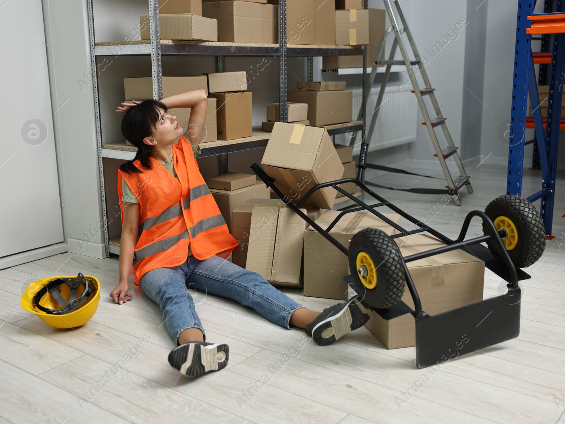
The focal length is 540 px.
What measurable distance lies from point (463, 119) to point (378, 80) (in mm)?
911

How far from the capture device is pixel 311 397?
59.2 inches

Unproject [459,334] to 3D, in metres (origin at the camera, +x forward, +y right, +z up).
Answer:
(1.62, 0.53, -0.36)

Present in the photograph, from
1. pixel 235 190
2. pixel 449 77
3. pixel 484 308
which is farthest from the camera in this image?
pixel 449 77

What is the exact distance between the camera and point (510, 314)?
5.54ft

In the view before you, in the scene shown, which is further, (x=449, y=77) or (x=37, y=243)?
(x=449, y=77)

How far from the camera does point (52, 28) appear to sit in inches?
104

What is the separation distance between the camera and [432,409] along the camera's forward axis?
1.45 m

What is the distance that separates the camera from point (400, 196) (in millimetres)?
4142

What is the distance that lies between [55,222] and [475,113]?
414 cm

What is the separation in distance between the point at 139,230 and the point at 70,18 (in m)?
1.14

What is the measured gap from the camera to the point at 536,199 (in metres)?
2.87

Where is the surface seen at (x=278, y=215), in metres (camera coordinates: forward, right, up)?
(2.27, -0.02, -0.02)

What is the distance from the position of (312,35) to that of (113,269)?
6.22 ft

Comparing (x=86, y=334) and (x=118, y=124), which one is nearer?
(x=86, y=334)

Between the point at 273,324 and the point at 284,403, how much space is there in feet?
1.67

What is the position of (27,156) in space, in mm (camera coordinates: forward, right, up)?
(2659, -1265, 276)

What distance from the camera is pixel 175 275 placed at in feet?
6.85

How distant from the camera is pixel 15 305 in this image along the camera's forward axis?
85.6 inches

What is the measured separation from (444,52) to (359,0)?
63.1 inches

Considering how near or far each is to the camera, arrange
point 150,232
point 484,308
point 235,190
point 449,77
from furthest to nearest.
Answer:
point 449,77 → point 235,190 → point 150,232 → point 484,308

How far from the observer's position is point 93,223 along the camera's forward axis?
276cm

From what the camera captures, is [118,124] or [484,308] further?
[118,124]
